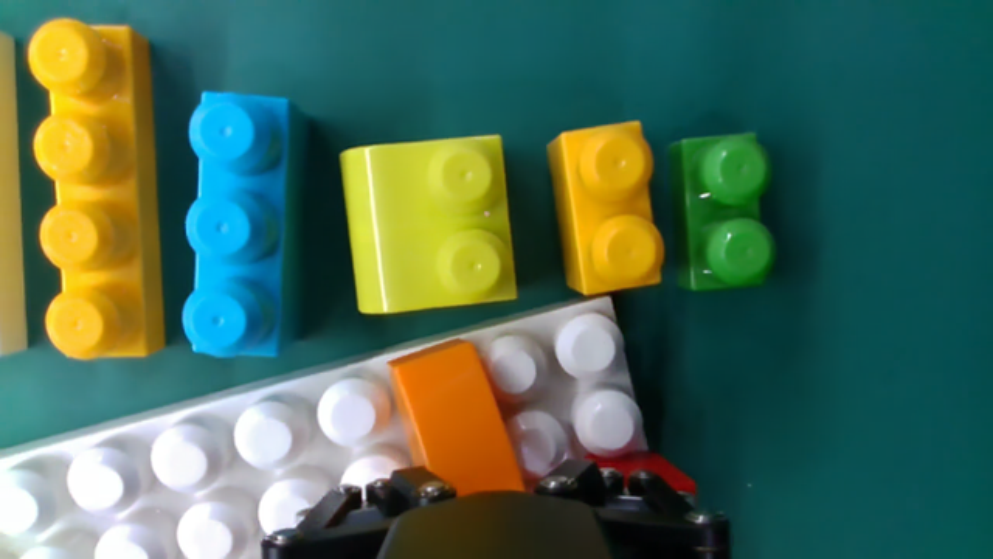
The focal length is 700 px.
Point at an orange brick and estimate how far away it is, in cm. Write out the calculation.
Location: (446, 402)
Edge pixels: (410, 441), (498, 411)
Apparent size = √((498 − 410)² + (441 − 411)²) = 93 px
True size ≈ 3.5 cm
Distance from the camera = focal length × true size / apparent size = 700 × 3.5 / 93 = 26.3 cm
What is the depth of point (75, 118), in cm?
25.5
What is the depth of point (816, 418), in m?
0.324
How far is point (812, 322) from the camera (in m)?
0.320
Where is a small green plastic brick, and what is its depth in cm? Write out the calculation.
Location: (719, 163)
Edge pixels: (717, 137), (728, 288)
Apparent size = √((728 − 717)² + (288 − 137)²) = 151 px
True size ≈ 6.0 cm
Distance from the camera = focal length × true size / apparent size = 700 × 6.0 / 151 = 27.8 cm
